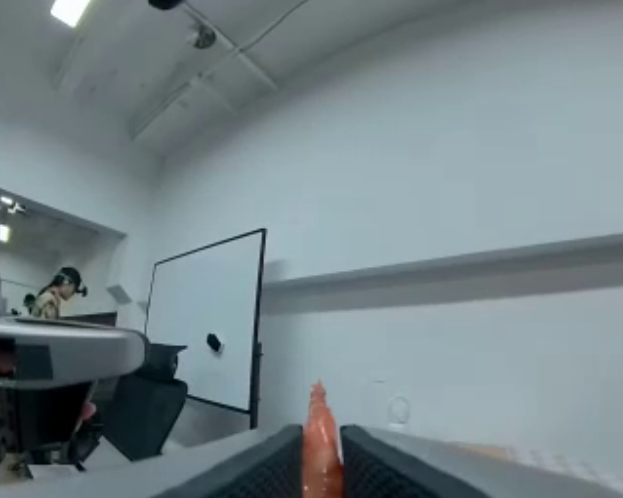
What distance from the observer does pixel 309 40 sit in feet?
5.975

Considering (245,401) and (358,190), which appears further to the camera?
(358,190)

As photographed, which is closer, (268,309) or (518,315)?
(518,315)

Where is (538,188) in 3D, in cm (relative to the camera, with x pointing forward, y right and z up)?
(91.1, 81.8, 24.1)

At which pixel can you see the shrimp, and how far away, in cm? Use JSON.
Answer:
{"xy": [319, 463], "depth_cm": 9.3}

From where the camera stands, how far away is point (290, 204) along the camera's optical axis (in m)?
1.653

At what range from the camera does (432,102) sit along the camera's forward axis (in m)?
1.298

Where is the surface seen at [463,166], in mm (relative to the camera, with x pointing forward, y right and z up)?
(1113, 615, 346)

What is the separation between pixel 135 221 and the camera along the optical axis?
279.2 cm

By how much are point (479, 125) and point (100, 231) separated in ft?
10.615

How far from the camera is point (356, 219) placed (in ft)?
4.430

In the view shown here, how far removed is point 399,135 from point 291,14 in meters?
1.137

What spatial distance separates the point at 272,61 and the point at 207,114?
868mm

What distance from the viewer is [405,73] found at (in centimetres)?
145.7

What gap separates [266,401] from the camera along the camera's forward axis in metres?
1.511

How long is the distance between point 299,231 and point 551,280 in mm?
1160

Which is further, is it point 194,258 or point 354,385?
point 194,258

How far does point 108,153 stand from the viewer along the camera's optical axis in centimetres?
265.4
